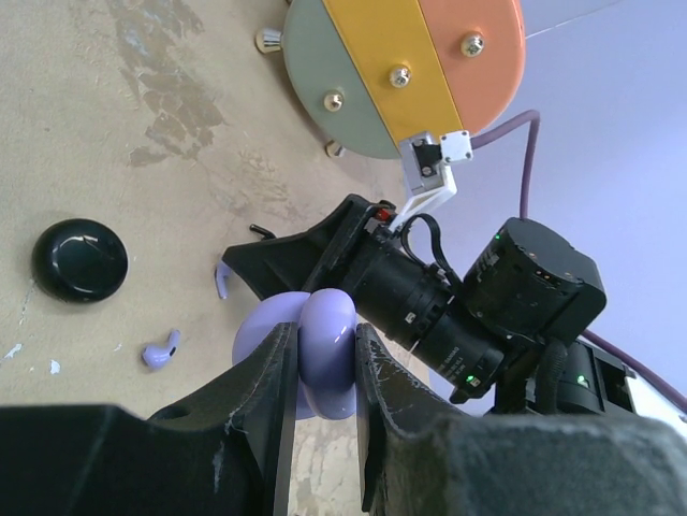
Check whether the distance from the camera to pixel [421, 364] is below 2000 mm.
Yes.
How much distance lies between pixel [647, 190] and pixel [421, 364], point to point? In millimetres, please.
456
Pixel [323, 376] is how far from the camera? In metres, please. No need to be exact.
0.14
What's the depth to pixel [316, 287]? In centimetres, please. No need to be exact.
28
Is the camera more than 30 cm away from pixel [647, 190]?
Yes.
